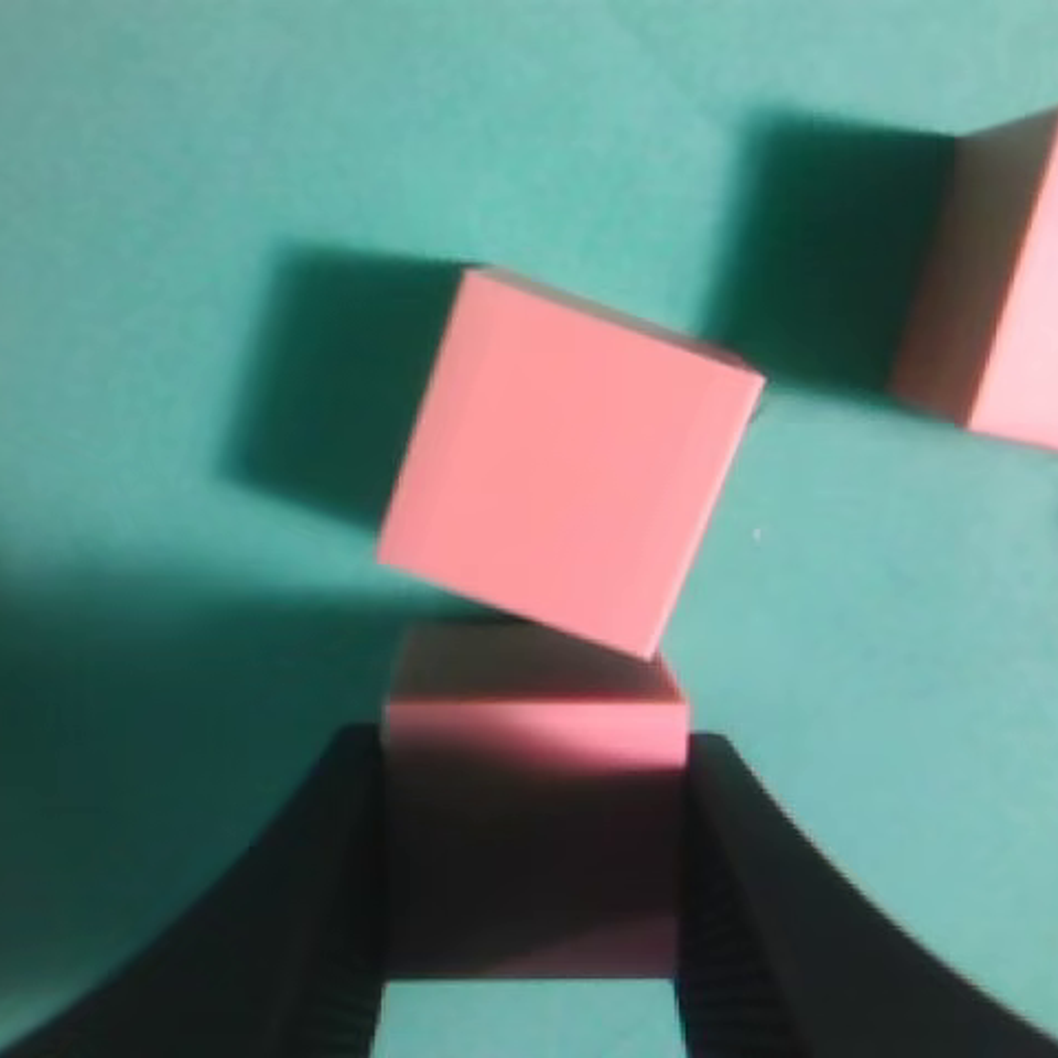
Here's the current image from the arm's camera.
Question: I'd like to know the width of the resting cube seen at x=578, y=430.
Answer: 30 millimetres.

